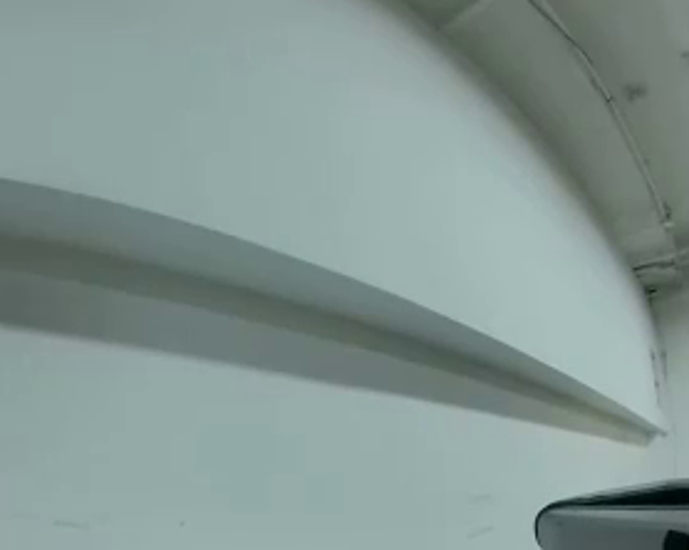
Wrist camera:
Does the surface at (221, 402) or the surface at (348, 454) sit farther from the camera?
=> I think the surface at (348, 454).
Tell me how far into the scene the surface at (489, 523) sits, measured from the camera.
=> About 95.3 cm from the camera.
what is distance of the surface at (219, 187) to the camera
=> 59.1 cm.
